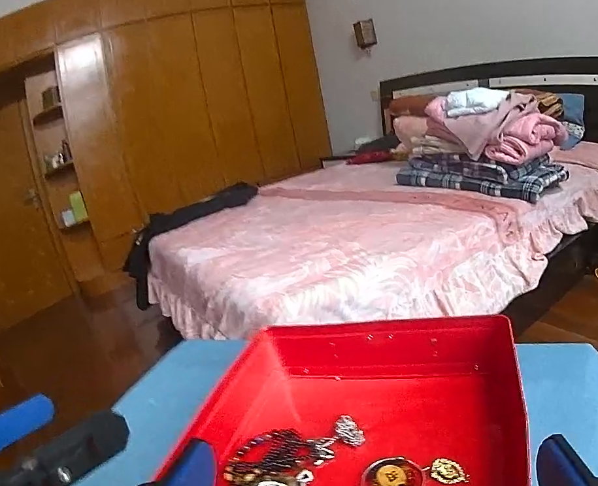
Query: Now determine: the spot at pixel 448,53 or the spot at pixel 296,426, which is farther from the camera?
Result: The spot at pixel 448,53
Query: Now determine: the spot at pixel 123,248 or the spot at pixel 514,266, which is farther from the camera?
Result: The spot at pixel 123,248
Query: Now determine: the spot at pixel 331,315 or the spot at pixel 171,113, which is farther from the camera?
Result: The spot at pixel 171,113
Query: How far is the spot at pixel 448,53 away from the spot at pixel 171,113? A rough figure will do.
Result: ~7 feet
